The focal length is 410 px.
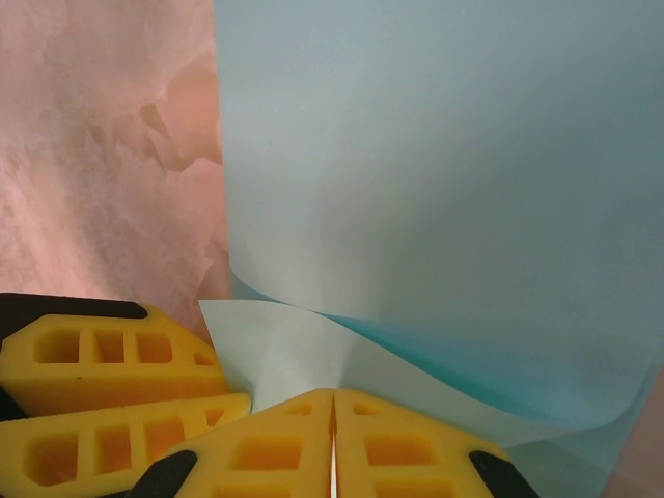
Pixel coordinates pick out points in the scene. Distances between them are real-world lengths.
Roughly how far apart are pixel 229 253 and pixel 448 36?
0.077 m

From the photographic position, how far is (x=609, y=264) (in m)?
0.062

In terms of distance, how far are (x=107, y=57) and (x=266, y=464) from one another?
0.128 m

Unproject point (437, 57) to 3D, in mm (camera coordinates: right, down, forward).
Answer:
(18, -33, 69)

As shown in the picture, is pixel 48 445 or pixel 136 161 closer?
pixel 48 445

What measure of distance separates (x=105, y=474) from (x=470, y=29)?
106 millimetres

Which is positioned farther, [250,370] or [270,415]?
[250,370]

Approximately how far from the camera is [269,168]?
98 mm

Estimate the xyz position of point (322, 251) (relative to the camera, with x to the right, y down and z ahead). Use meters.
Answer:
(-0.002, 0.000, 0.094)

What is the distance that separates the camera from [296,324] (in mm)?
102

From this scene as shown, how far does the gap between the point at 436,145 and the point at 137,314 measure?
0.095 m

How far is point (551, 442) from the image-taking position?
0.073 metres

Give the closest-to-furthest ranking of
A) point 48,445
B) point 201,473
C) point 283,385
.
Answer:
point 201,473, point 48,445, point 283,385

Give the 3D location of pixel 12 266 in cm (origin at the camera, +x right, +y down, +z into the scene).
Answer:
(-19.4, 0.8, 24.5)

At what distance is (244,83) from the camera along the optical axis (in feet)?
0.314

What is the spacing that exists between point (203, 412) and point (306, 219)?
0.056 metres

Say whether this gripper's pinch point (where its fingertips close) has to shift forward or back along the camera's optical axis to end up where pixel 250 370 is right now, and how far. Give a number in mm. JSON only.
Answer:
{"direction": "forward", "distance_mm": 18}

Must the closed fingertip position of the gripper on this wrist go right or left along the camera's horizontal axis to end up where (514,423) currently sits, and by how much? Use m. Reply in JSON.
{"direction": "right", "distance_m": 0.032}

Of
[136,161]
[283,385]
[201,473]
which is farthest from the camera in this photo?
[136,161]

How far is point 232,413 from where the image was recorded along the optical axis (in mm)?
110

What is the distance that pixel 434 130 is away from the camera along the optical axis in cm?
7.2

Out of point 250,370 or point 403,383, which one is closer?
point 403,383

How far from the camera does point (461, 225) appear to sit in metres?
0.073

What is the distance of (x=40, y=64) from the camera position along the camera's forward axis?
15.5 centimetres

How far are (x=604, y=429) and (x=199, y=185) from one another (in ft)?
0.354

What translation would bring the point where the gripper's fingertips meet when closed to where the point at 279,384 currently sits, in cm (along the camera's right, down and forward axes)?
(-1.4, -0.1, 1.3)

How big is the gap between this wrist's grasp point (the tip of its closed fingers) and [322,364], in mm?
10
